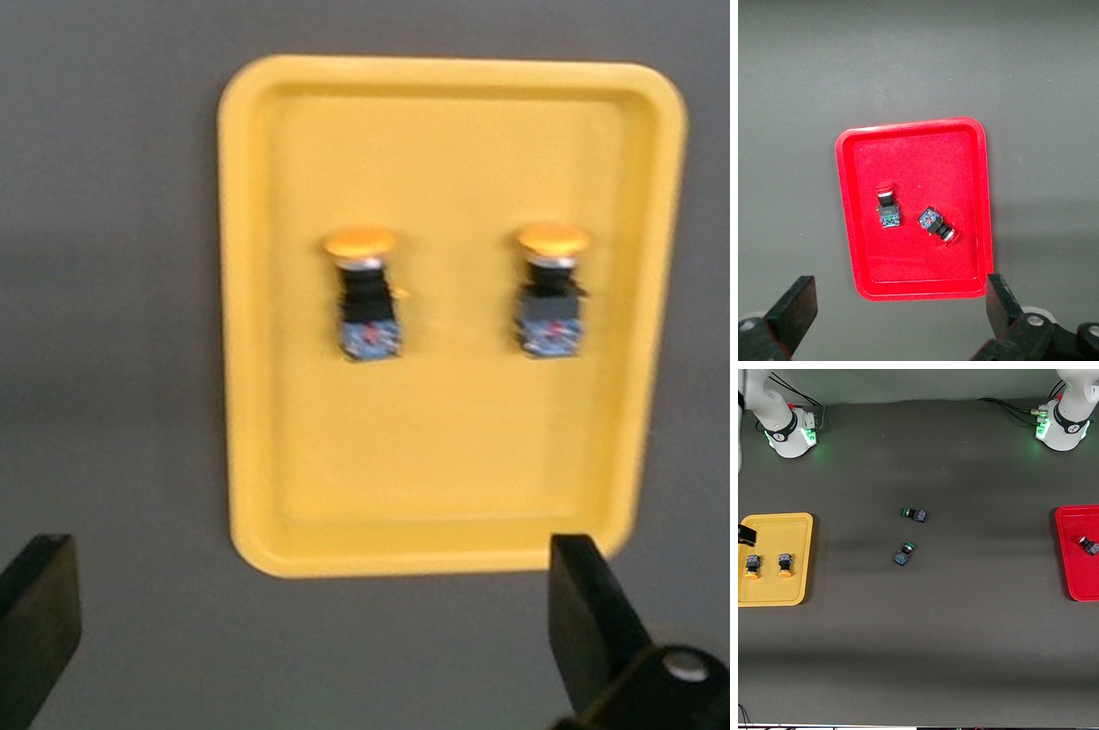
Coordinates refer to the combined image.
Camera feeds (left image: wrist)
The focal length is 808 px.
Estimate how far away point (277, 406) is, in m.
0.527
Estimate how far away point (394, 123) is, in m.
0.482
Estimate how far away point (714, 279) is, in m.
0.527
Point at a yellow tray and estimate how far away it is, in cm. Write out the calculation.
Position in the image: (450, 144)
Edges: (452, 58), (452, 573)
Size in the image = 573 − 58 = 515 px
True size ≈ 33.8 cm
Depth = focal length × true size / size in the image = 808 × 33.8 / 515 = 53.0 cm
